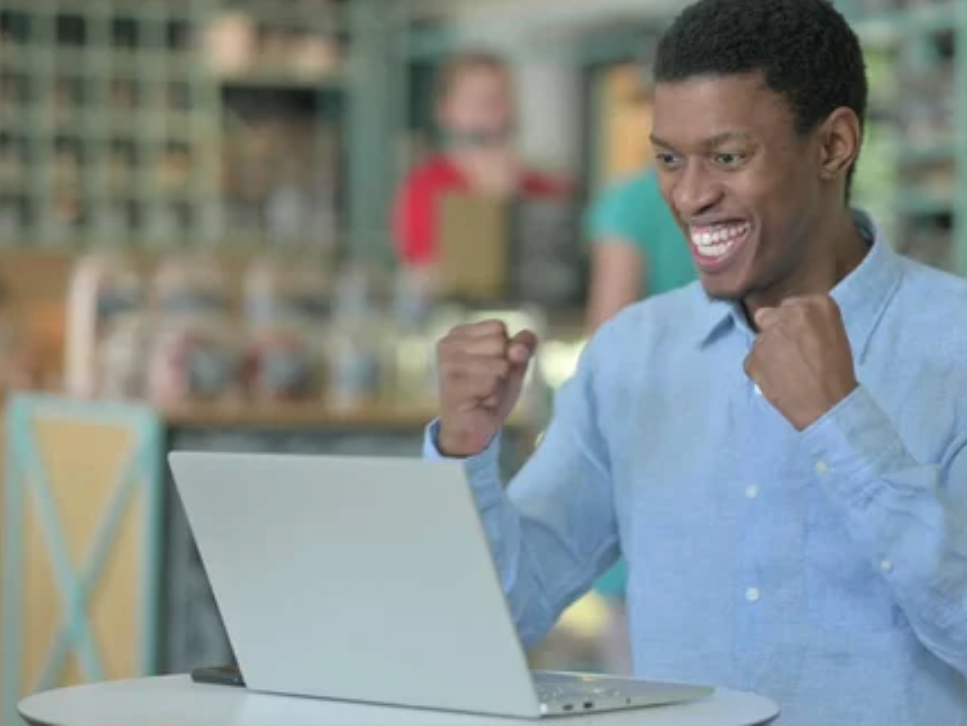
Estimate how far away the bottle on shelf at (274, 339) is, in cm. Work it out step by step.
Edges: (274, 260), (281, 402)
Physical size ≈ 28.8 cm
Apparent size = √((281 - 274)² + (402 - 260)²) = 142 px
Focal length ≈ 2380 px
Distance from the camera = focal length × physical size / apparent size = 2380 × 28.8 / 142 = 482.7 cm
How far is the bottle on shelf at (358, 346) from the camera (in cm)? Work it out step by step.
Edges: (354, 264), (354, 408)
Physical size ≈ 29.3 cm
Apparent size = 408 - 264 = 144 px
Distance from the camera = focal length × physical size / apparent size = 2380 × 29.3 / 144 = 484.3 cm
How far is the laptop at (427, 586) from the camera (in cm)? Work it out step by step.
Edges: (231, 651), (709, 689)
Physical size ≈ 33.5 cm
Apparent size = √((709 - 231)² + (689 - 651)²) = 480 px
Distance from the camera = focal length × physical size / apparent size = 2380 × 33.5 / 480 = 166.1 cm
